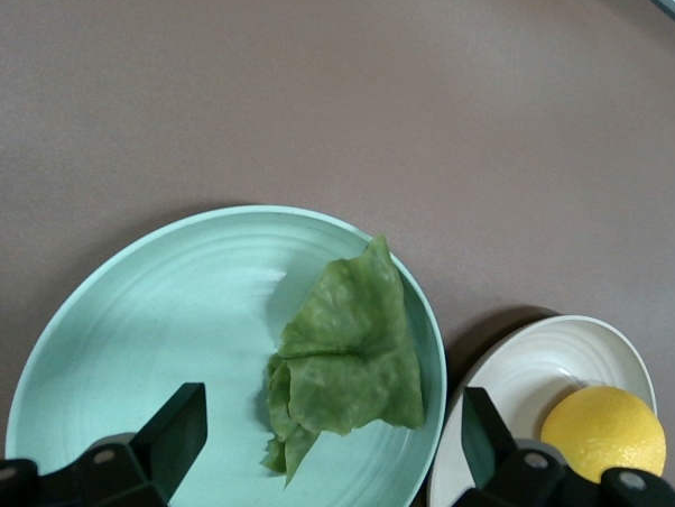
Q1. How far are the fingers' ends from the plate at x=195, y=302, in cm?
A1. 8.5

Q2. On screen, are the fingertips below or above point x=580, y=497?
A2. Above.

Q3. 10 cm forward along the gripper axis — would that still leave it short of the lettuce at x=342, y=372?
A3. No.

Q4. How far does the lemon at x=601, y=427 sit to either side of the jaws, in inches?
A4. 5.9 right

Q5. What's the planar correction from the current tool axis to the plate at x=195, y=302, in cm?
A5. 6.8 left, 3.1 up

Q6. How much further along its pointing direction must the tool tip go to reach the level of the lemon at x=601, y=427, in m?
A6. 0.083

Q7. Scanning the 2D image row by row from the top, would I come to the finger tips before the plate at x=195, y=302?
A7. No.

